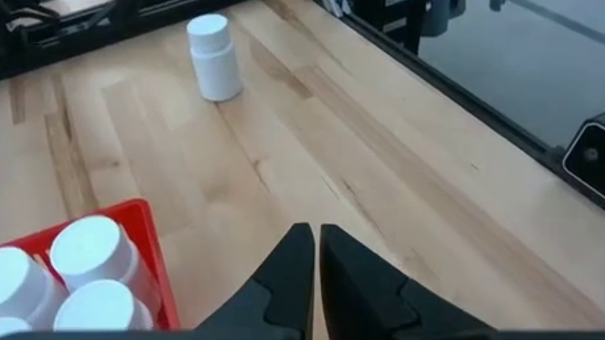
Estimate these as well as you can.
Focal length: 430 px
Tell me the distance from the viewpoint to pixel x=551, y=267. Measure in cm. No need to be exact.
27 centimetres.

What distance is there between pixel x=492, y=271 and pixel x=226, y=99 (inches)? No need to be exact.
10 inches.

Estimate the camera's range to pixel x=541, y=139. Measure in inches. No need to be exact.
14 inches.

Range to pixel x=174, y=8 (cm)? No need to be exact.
50 centimetres.

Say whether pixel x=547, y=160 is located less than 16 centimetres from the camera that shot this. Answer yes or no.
No.

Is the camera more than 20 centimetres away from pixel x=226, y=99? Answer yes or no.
Yes.

